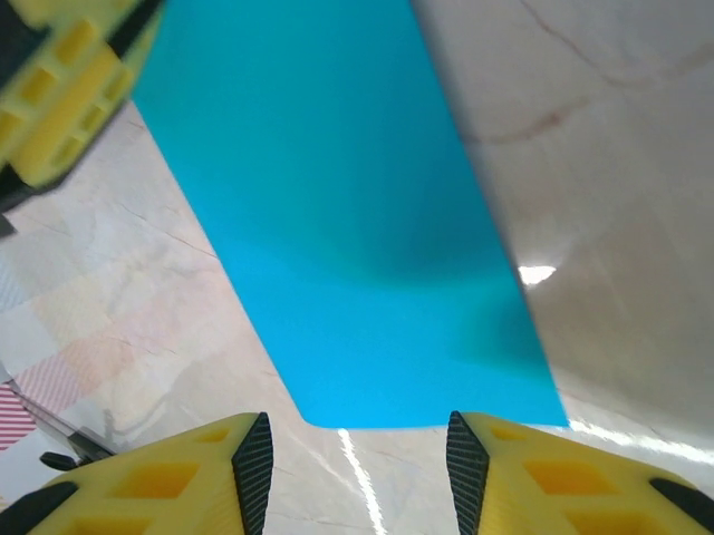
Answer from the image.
What planar nudge makes the fingers point straight at the teal paper near [298, 117]?
[1] 1 cm to the left; 6 cm up [2] 1 cm to the left; 6 cm down
=> 1
Would the teal paper near [298, 117] remain out ahead of the end effector after it moves 7 cm forward?
[1] Yes [2] No
=> 2
